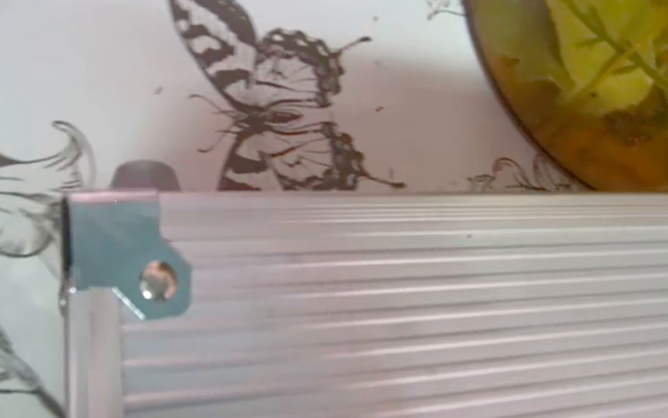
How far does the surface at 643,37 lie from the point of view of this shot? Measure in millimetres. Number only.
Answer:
191
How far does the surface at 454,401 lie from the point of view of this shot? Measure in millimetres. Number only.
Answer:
108
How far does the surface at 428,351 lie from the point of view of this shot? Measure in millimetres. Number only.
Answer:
109
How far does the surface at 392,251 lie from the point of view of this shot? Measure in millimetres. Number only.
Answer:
111
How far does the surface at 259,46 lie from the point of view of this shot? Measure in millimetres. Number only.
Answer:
185
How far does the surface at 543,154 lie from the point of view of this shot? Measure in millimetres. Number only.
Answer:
222
